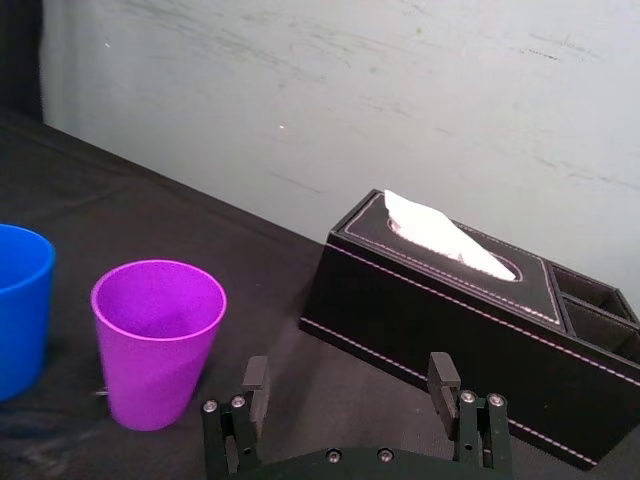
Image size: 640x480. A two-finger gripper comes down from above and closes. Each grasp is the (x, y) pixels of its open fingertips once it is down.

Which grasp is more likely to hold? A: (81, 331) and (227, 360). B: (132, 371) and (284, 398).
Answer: A

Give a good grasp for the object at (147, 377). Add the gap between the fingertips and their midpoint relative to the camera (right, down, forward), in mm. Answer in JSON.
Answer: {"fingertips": [[68, 336], [237, 338]], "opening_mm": 86, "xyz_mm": [-90, 50, 214]}

